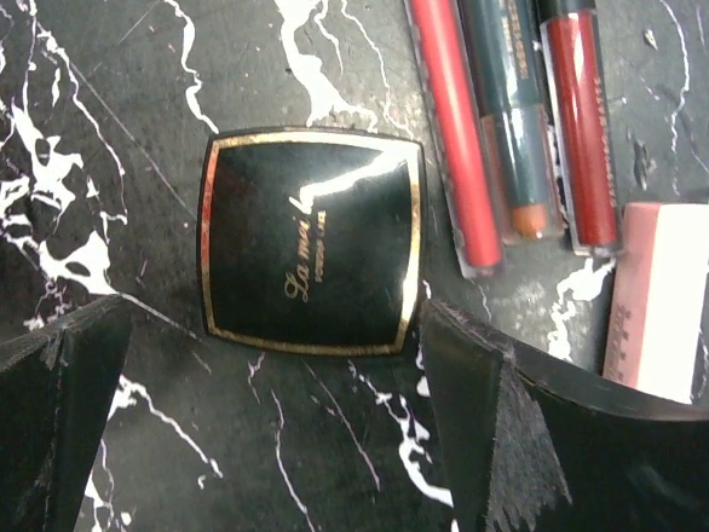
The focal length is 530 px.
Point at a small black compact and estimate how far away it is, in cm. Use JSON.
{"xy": [313, 242], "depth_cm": 15.0}
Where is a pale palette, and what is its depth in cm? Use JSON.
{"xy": [680, 302], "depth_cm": 13.2}
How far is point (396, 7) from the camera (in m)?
0.156
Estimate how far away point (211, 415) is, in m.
0.183
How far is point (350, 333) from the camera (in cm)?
15.3
